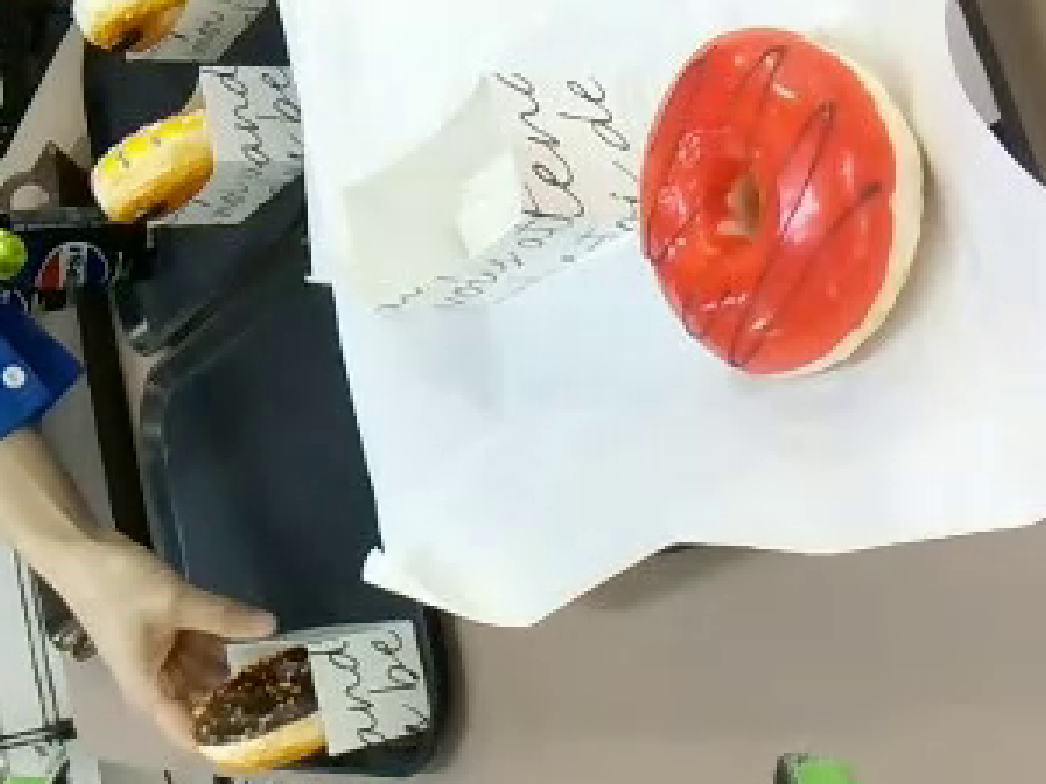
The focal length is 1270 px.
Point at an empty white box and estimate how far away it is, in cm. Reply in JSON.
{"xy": [474, 183], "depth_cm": 41.5}
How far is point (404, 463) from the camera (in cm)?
49.9
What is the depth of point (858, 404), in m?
0.328
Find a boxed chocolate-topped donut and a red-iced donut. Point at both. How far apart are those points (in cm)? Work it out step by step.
Boxed chocolate-topped donut: at (264, 698), depth ≈ 61.3 cm
Red-iced donut: at (778, 204), depth ≈ 31.7 cm
Gap in the image plane ≈ 24.9 cm
Depth gap = 61.3 − 31.7 = 29.6 cm
Distance = √(gap in the image plane² + depth gap²) = √(24.9² + 29.6²) = 38.7 cm
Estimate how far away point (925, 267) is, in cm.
30.6
